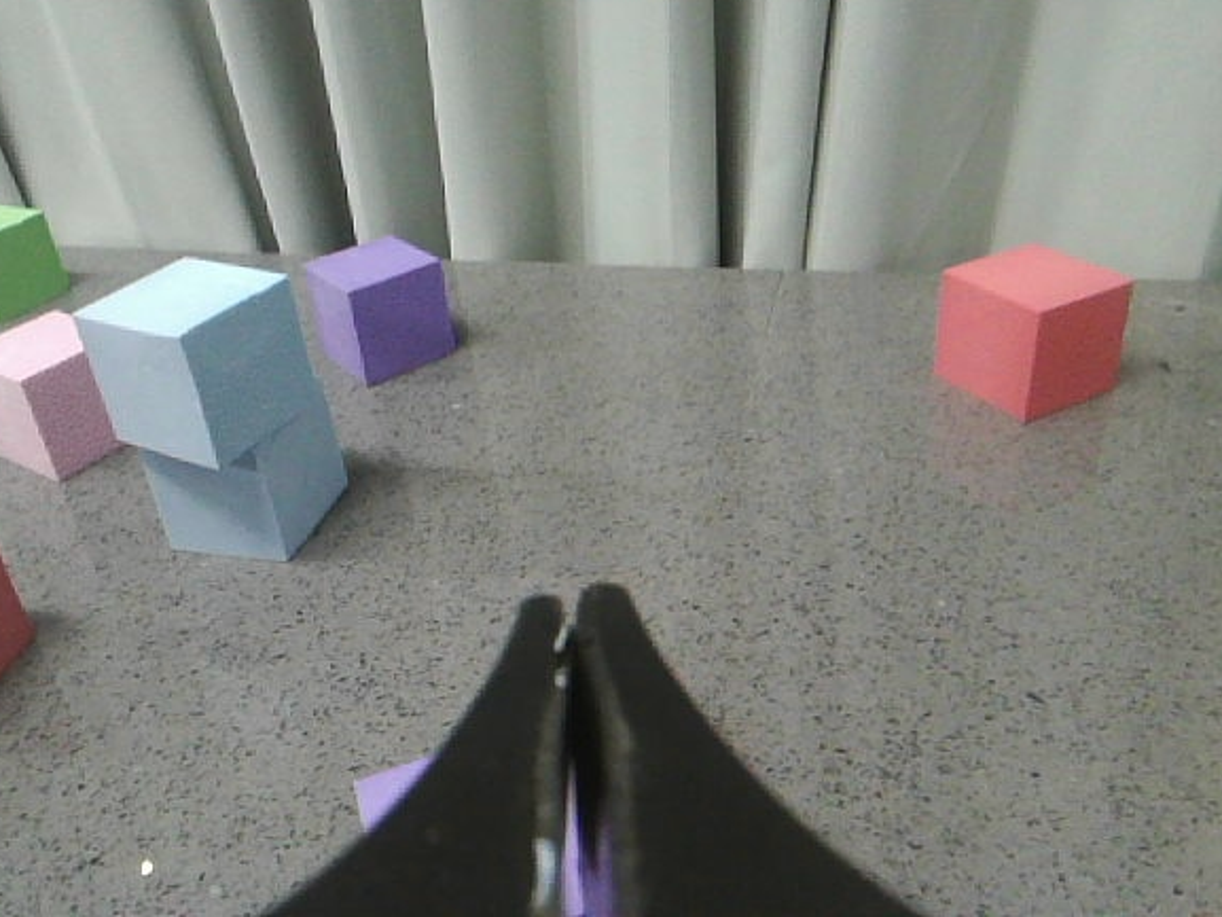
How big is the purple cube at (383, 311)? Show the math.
Physical span ≈ 8.0 cm
Edges: (363, 243), (402, 371)
Span in the image = sqrt((402 - 363)^2 + (371 - 243)^2) = 134 px
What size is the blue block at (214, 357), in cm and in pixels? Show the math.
Physical span ≈ 8.3 cm
Edges: (105, 398), (300, 326)
Span in the image = sqrt((300 - 105)^2 + (398 - 326)^2) = 208 px
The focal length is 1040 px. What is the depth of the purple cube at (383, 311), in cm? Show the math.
Distance = focal length * physical span / span in the image = 1040 * 8.0 / 134 = 62.1 cm
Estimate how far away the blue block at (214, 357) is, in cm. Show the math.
Distance = focal length * physical span / span in the image = 1040 * 8.3 / 208 = 41.5 cm
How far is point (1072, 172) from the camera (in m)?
0.640
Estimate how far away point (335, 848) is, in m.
0.332
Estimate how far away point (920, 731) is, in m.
0.351
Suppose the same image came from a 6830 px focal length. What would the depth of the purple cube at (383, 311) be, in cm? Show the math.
Distance = focal length * physical span / span in the image = 6830 * 8.0 / 134 = 407.8 cm
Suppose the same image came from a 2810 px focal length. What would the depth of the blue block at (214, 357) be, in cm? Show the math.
Distance = focal length * physical span / span in the image = 2810 * 8.3 / 208 = 112.1 cm
